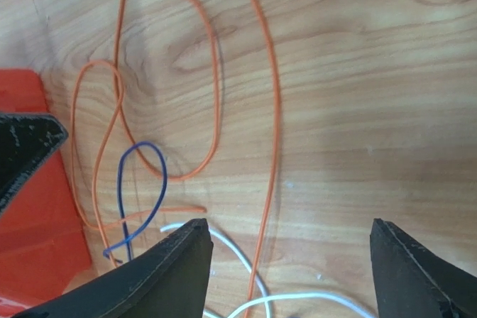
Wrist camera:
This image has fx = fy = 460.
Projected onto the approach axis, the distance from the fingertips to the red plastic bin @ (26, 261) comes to 6.1 centimeters.
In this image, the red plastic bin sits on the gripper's left.
